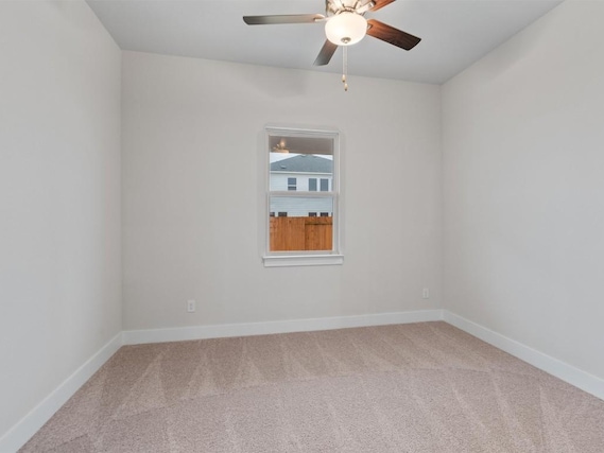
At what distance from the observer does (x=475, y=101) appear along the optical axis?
3.26 meters

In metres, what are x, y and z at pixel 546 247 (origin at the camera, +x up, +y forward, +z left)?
(-0.17, 2.49, -1.98)

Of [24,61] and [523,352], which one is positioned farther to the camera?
[523,352]

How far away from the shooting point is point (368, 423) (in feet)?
6.05

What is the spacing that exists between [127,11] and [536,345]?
4278 mm

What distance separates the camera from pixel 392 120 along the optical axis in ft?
12.1

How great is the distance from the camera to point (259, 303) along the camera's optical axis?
339 cm

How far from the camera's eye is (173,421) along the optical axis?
1.90 meters

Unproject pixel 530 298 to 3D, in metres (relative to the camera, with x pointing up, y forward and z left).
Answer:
(-0.62, 2.64, -1.95)

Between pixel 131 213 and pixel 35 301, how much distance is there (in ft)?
4.58

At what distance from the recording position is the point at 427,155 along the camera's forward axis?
3.78 meters

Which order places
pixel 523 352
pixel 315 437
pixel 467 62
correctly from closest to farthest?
pixel 315 437
pixel 523 352
pixel 467 62

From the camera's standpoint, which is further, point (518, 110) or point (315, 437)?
point (518, 110)

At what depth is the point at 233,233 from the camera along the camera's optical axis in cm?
333

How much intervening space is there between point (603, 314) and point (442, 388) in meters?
1.20

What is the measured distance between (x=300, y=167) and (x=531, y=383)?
282 centimetres

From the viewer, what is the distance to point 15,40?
5.57ft

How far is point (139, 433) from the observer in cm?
179

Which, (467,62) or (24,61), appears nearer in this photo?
(24,61)

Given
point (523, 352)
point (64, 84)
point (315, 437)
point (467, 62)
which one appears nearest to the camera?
point (315, 437)

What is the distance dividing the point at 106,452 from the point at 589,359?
10.2 feet

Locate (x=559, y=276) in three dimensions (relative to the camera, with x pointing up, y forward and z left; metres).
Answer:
(-0.39, 2.39, -2.00)

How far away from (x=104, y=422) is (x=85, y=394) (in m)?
0.45
